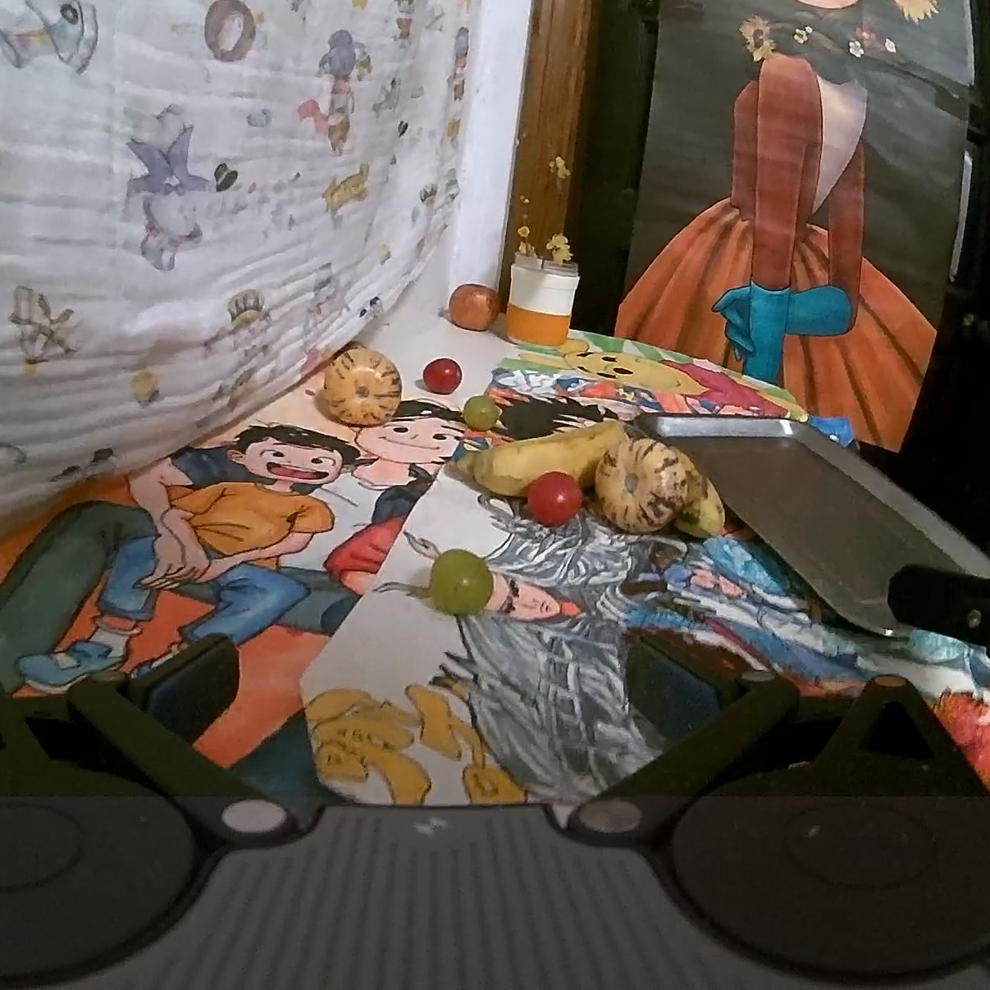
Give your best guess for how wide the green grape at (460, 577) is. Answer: ~2.5 cm
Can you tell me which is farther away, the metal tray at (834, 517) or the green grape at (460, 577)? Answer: The metal tray
